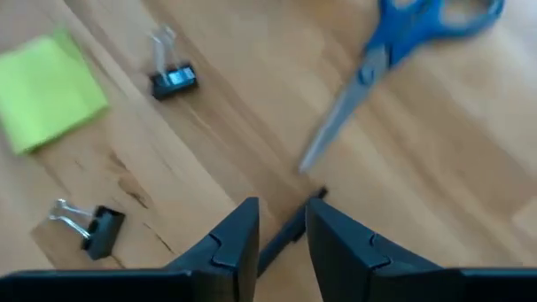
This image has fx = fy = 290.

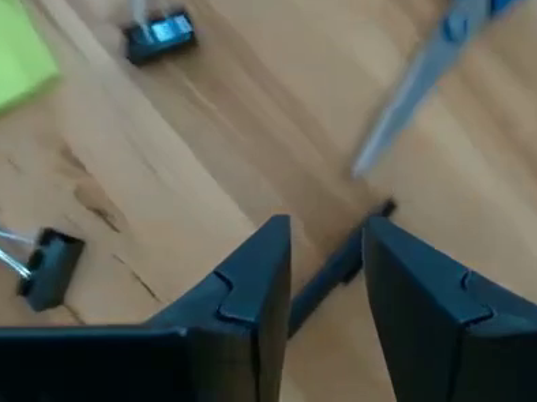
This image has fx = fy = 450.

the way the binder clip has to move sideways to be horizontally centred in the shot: right.
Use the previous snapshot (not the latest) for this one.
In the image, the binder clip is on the left.
